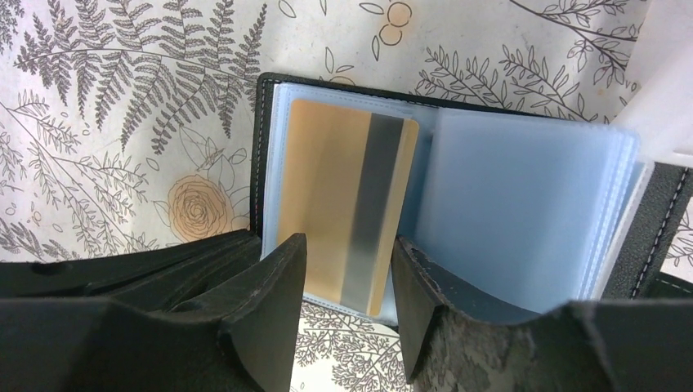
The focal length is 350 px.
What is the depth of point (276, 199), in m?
0.16
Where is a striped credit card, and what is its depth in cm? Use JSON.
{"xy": [350, 144], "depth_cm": 14.0}
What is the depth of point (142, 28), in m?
0.17
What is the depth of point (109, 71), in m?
0.18
